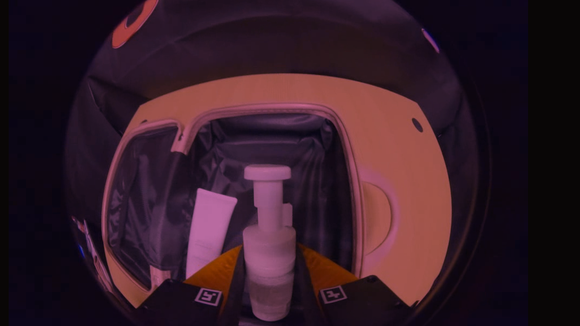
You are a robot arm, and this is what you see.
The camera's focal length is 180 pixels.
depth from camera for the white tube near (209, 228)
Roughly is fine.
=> about 178 millimeters
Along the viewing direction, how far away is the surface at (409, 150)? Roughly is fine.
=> about 300 millimeters
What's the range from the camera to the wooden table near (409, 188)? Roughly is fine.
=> about 260 millimeters
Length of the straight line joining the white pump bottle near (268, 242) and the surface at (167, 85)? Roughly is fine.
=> about 571 millimeters
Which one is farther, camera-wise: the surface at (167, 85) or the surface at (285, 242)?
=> the surface at (167, 85)
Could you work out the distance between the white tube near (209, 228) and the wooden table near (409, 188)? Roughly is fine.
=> about 337 millimeters
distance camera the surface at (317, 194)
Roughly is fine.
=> about 228 millimeters
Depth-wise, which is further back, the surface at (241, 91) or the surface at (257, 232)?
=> the surface at (241, 91)
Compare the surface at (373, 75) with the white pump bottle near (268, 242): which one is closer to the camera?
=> the white pump bottle near (268, 242)
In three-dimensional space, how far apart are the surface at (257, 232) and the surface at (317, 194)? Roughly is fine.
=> about 136 millimeters
